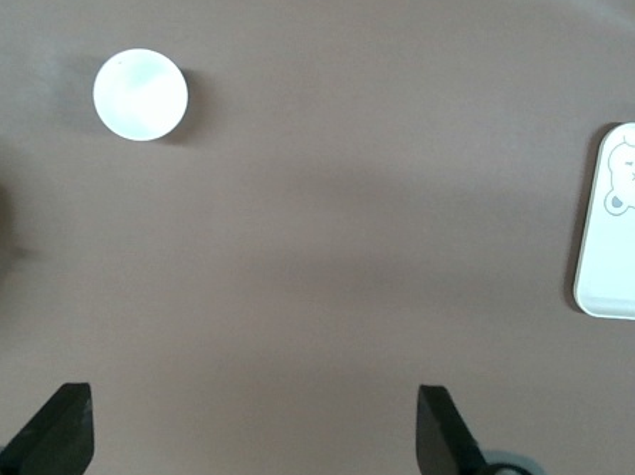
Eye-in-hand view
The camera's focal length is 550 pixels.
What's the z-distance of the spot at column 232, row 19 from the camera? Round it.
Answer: 53 centimeters
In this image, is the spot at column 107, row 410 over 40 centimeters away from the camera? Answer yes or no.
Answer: yes
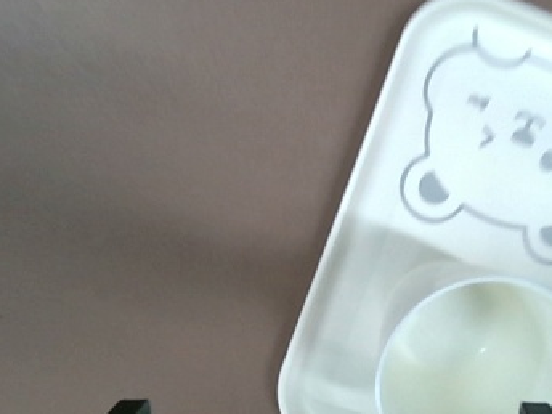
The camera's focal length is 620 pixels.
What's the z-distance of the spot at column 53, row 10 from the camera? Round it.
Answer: 29 centimeters
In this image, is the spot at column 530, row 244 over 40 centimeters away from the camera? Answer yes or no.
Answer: no
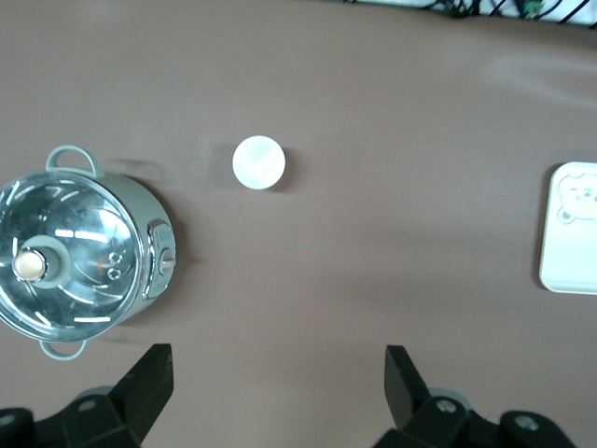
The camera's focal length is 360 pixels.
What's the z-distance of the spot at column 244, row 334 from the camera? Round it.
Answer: 64 centimeters
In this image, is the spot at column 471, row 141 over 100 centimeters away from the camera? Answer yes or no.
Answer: no
